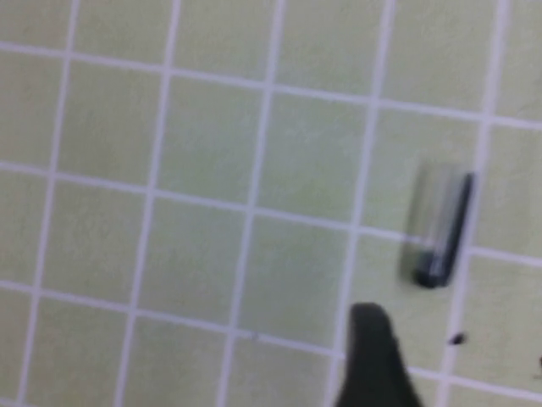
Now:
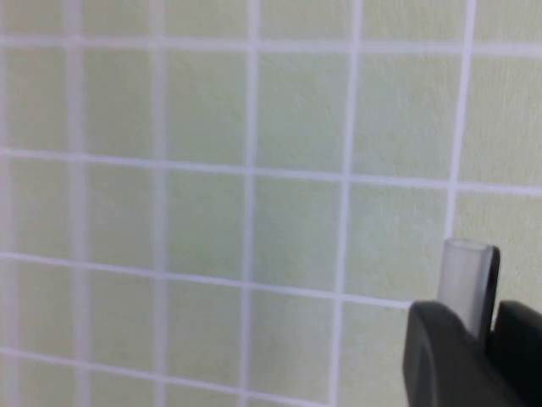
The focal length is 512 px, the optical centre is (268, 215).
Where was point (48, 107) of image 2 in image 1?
out of view
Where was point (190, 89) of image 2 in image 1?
out of view
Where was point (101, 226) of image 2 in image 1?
out of view
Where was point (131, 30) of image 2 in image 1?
out of view
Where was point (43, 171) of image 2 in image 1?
out of view
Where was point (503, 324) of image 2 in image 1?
on the gripper
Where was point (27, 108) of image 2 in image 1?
out of view
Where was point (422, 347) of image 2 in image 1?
on the gripper
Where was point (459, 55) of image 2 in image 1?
out of view
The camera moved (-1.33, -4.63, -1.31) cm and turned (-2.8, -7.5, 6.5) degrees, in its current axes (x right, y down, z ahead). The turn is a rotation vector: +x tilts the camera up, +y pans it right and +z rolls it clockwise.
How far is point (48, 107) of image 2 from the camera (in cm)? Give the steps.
Same point in image 1: out of view, so can't triangulate
Estimated depth ~ 21.8 cm
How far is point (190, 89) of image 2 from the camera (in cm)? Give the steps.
Same point in image 1: out of view, so can't triangulate
Estimated depth ~ 20.1 cm
